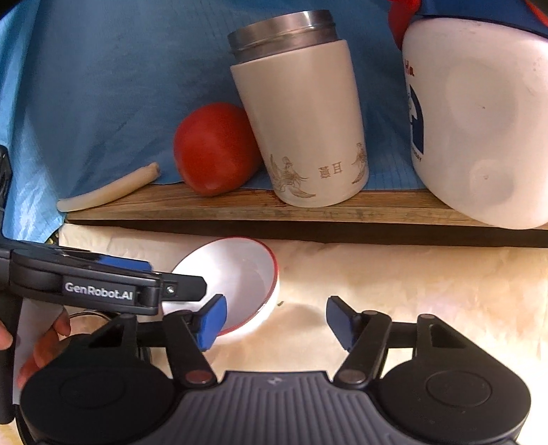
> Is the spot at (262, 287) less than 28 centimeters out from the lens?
yes
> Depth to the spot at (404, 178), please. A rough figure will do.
It's about 14 centimeters away.
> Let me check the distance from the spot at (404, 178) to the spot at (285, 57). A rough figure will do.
Straight line: 10 centimeters.
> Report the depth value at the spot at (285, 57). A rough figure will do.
Close to 10 centimeters.
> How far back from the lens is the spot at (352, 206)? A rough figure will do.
That's 15 centimeters.
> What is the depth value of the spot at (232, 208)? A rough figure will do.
Roughly 18 centimeters.
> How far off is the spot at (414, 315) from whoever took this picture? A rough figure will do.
Around 14 centimeters.
